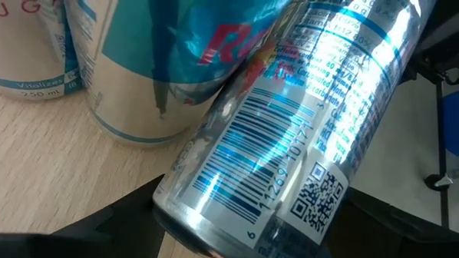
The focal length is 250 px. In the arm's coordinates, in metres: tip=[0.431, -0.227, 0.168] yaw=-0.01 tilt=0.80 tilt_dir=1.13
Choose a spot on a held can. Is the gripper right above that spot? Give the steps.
Held can: at (275, 146)
Going straight down, the gripper lands at: (238, 184)
Offset right in the picture: about -0.012 m, after correcting for the viewing angle (in raw pixels, the point is right of the landing spot)
Offset up in the picture: about 0.002 m
Picture right, in the arm's axes = (cos(yaw), sin(yaw)) = (cos(-0.01), sin(-0.01)) = (1.000, -0.010)
Picture up, in the arm's axes = (-sin(yaw), cos(yaw)) = (0.010, 1.000)
Move = offset right * picture right + offset up * picture up = -0.012 * (1.000, -0.010) + 0.002 * (0.010, 1.000) = (-0.012, 0.002) m
Goal = tip + move = (0.431, -0.227) + (-0.012, 0.002) = (0.419, -0.225) m
Length of the move = sqrt((-0.012)^2 + 0.002^2) = 0.012 m
Lined up (within 0.02 m)? 0.012 < 0.02, so yes
